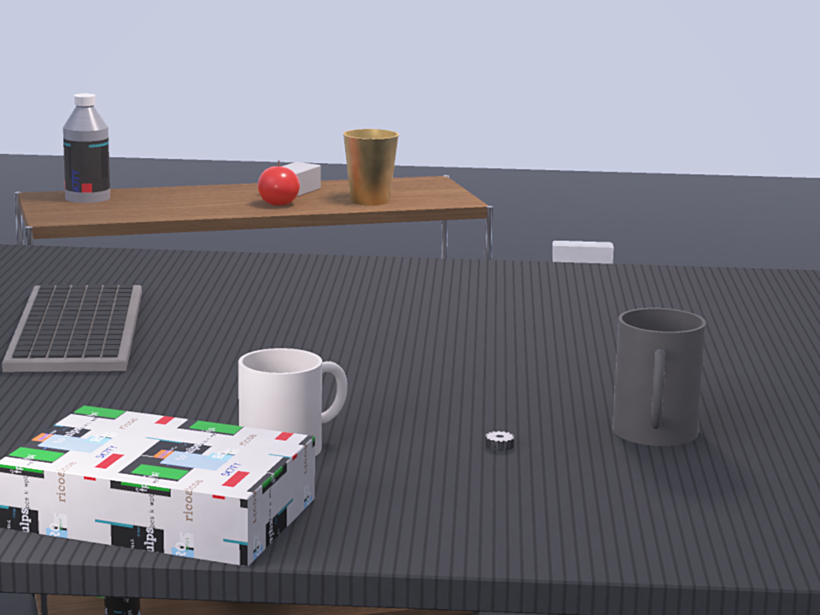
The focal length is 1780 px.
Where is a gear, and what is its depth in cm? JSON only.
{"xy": [500, 441], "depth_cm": 169.8}
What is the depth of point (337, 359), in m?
1.965
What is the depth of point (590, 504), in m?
1.578
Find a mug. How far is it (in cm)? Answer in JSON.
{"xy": [287, 391], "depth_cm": 164.0}
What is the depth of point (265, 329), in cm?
206.7
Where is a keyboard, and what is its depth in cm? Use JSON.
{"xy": [75, 330], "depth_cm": 199.2}
